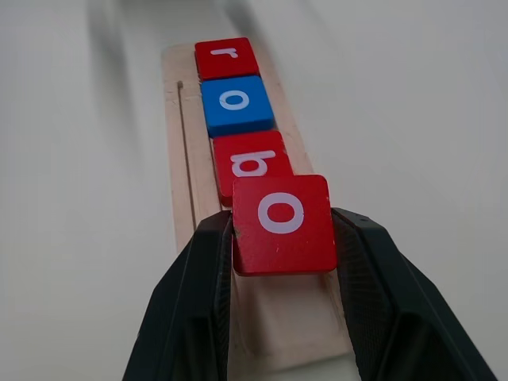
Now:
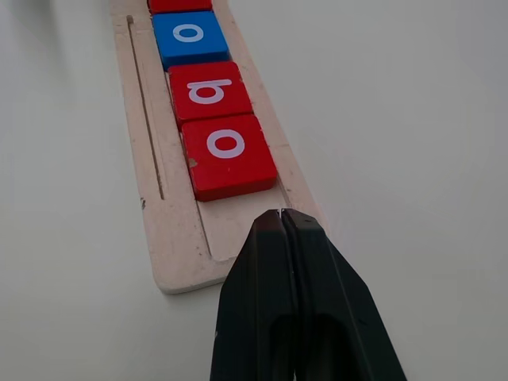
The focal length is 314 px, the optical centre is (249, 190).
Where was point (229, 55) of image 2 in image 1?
[274, 123]
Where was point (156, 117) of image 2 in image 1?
[199, 189]
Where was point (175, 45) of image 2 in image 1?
[221, 113]
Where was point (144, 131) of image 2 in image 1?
[187, 205]
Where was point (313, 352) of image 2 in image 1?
on the gripper
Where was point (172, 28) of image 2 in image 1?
[219, 95]
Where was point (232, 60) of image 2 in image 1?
[277, 128]
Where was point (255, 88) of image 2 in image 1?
[300, 157]
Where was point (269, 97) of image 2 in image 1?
[313, 164]
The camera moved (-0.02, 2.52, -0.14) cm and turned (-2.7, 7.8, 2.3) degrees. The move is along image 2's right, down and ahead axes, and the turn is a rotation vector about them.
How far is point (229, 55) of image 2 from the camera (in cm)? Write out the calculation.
In image 1: (274, 123)
Lens distortion: small
With the camera's turn undone = (274, 123) rotated by (2.7, -7.8, -2.3) degrees = (228, 107)
Disparity in y = 107 - 55 = 52 px
Pixels from centre = 107 - 190 = -83 px
Depth = (focal length * move down - pixels from centre * move ahead) / disparity = (314 * 2.52 - (-83) * (-0.14)) / 52 = (791.28 - 11.62) / 52 = 779.66 / 52 = 15.0 cm
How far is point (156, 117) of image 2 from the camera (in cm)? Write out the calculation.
In image 1: (199, 189)
Lens distortion: small
With the camera's turn undone = (199, 189) rotated by (2.7, -7.8, -2.3) degrees = (154, 177)
Disparity in y = 177 - 117 = 60 px
Pixels from centre = 177 - 190 = -13 px
Depth = (focal length * move down - pixels from centre * move ahead) / disparity = (314 * 2.52 - (-13) * (-0.14)) / 60 = (791.28 - 1.82) / 60 = 789.46 / 60 = 13.2 cm
